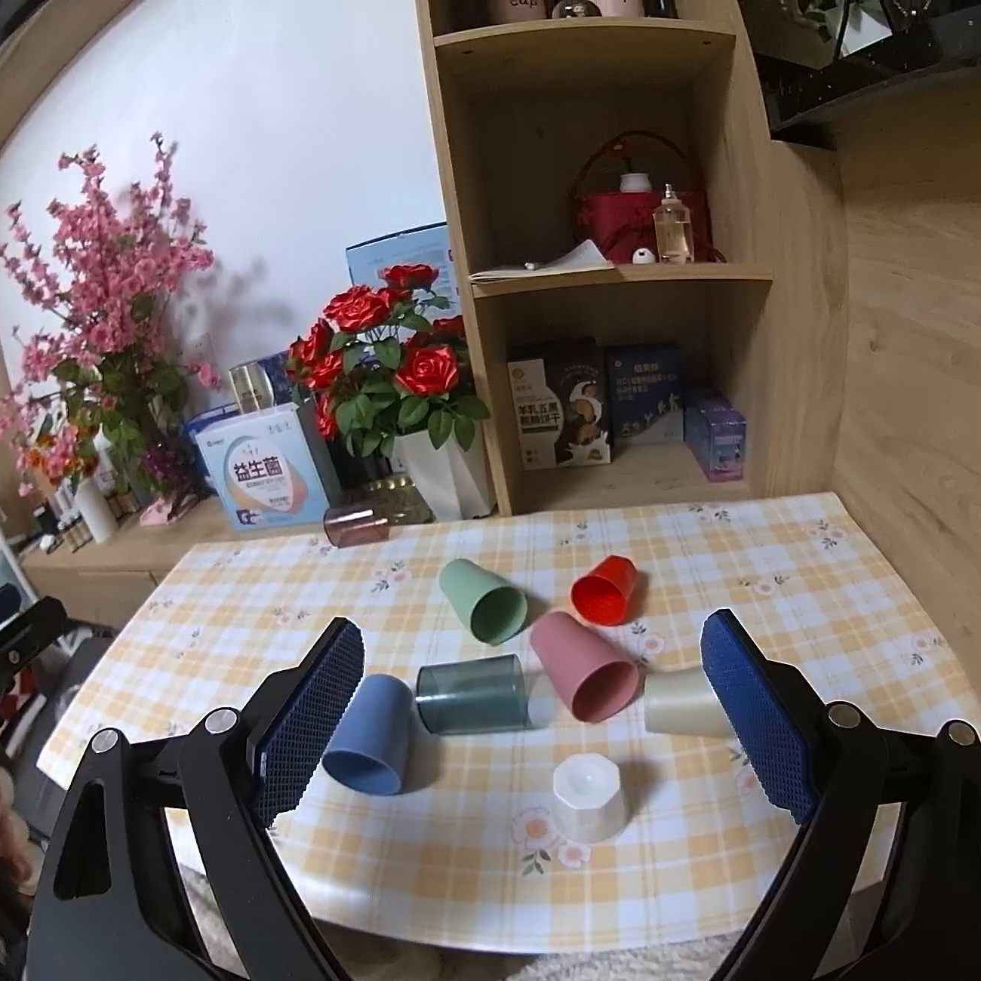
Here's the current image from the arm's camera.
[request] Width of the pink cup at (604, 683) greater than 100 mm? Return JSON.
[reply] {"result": false}
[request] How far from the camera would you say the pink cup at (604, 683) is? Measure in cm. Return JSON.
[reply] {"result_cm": 41.5}
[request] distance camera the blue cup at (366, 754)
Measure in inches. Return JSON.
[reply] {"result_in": 12.2}
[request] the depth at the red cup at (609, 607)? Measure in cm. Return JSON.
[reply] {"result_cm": 51.0}
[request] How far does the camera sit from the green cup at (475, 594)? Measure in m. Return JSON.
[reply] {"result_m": 0.474}
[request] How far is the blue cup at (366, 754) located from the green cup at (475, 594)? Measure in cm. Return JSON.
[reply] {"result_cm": 20.5}
